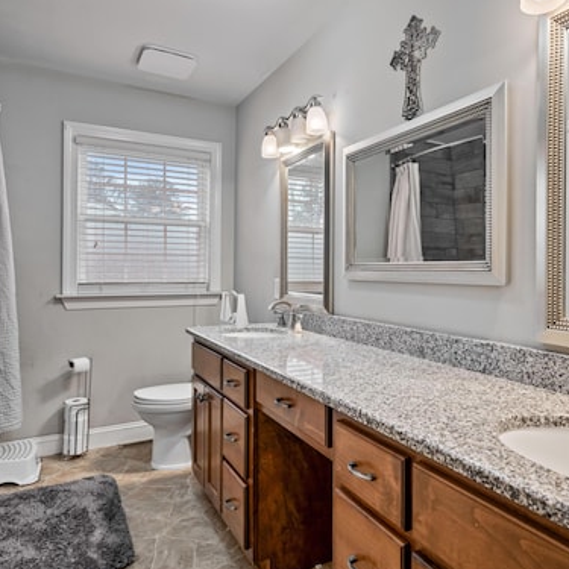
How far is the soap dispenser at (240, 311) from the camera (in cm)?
301.8
